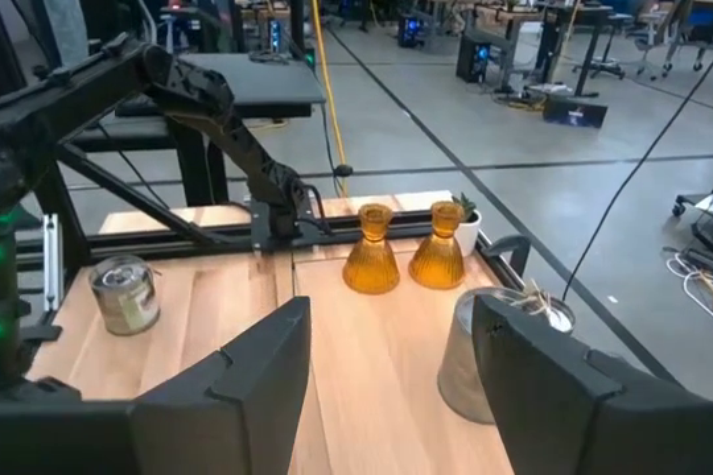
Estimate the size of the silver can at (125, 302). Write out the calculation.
Physical size: about 11.3 cm
Opposite edges: (117, 258), (132, 334)
Apparent size = sqrt((132 - 117)^2 + (334 - 258)^2) = 77 px
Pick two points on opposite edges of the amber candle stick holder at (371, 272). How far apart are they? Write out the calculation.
Physical size: about 10.2 cm
Opposite edges: (371, 205), (371, 293)
Apparent size = 293 - 205 = 88 px
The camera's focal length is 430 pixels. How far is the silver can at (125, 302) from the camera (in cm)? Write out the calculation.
Distance from the camera = focal length * physical size / apparent size = 430 * 11.3 / 77 = 63.1 cm
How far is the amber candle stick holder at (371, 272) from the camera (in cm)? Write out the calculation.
Distance from the camera = focal length * physical size / apparent size = 430 * 10.2 / 88 = 49.8 cm
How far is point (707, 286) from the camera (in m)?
2.11
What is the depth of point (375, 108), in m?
4.39
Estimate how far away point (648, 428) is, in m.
0.05
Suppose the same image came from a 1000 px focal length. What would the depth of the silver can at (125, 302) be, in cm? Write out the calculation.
Distance from the camera = focal length * physical size / apparent size = 1000 * 11.3 / 77 = 146.8 cm
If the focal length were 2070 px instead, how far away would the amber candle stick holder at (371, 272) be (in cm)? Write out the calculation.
Distance from the camera = focal length * physical size / apparent size = 2070 * 10.2 / 88 = 239.9 cm
